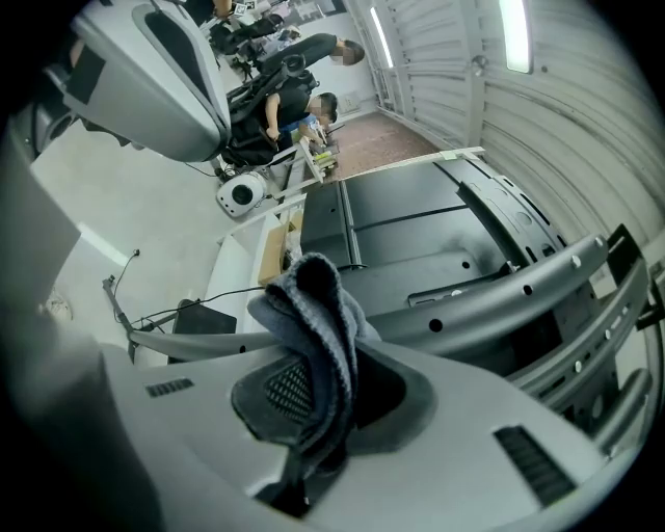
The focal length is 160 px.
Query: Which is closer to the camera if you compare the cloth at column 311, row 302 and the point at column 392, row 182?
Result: cloth at column 311, row 302
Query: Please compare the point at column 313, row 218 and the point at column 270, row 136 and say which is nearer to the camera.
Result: point at column 313, row 218
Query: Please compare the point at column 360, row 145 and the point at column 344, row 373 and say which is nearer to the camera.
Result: point at column 344, row 373
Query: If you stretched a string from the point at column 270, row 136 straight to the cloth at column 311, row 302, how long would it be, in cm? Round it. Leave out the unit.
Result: 165
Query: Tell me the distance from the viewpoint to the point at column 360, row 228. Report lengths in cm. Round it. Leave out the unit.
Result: 35
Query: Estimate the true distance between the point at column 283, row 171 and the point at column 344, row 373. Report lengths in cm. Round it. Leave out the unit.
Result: 338
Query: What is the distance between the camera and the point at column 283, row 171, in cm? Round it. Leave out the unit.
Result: 274
